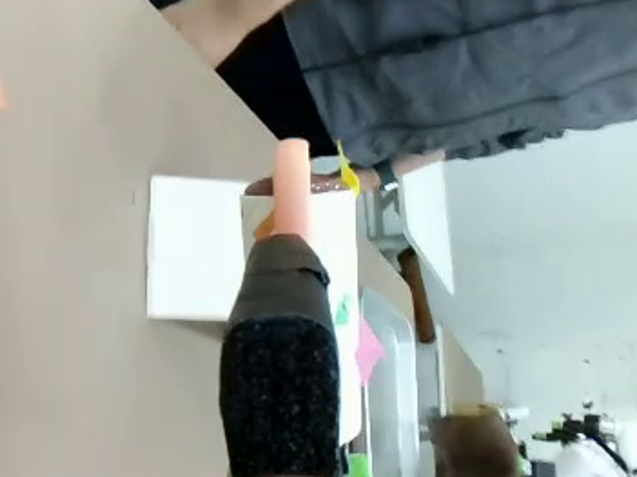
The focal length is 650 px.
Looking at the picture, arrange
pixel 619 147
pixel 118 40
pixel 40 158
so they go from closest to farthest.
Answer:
pixel 40 158 < pixel 118 40 < pixel 619 147

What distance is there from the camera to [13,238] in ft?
1.022

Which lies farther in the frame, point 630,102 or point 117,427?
point 630,102

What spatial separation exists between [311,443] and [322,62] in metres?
0.670

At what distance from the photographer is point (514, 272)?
4.056 m

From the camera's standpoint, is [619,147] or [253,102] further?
[619,147]

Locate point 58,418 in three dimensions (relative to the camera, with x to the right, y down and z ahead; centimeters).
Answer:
(-13.8, 9.3, 32.0)

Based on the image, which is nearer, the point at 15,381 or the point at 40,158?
the point at 15,381

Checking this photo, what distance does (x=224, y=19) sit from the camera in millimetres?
661

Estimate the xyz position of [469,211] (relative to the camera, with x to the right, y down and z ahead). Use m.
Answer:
(0.916, -0.179, 3.929)

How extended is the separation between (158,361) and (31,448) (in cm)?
13.1

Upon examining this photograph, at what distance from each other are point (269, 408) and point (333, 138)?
0.731m

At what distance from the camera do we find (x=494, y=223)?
3989 mm

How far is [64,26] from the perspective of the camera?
1.217ft

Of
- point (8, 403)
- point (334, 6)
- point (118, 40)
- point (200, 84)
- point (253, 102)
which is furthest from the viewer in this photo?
point (253, 102)

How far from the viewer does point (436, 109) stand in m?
0.741

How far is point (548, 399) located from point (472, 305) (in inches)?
30.89

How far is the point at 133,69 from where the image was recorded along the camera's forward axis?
439 mm

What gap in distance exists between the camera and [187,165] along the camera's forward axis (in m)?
0.495

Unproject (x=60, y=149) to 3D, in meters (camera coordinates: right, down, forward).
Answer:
(-0.147, -0.054, 0.356)

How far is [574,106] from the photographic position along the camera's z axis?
0.753 meters

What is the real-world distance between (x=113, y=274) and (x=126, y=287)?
0.047ft

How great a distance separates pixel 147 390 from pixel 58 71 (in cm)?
20.6
